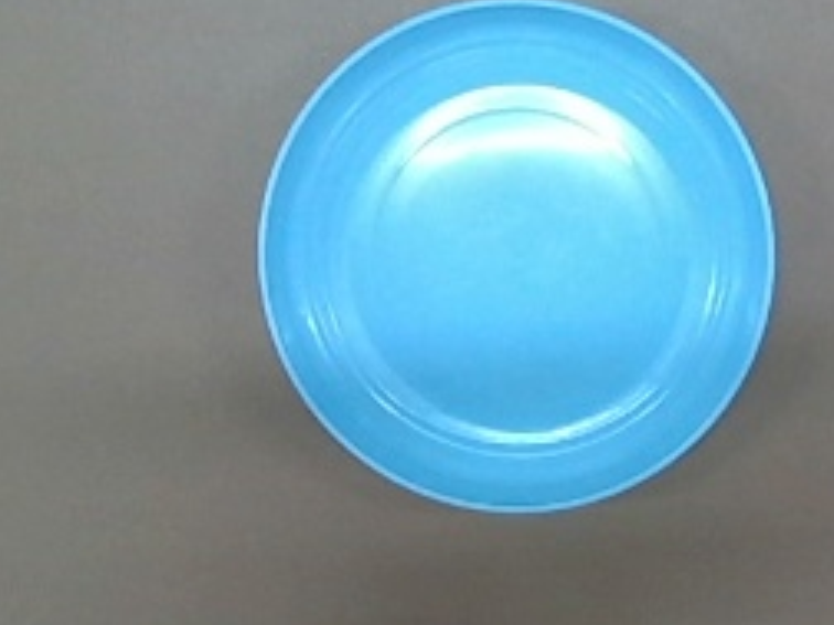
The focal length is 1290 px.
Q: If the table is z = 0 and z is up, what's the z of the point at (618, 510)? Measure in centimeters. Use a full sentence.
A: Relative to the table, the height of the point at (618, 510) is 0.0 centimeters.
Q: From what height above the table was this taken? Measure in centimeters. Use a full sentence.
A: The lens's height over the table is 51.7 centimeters.
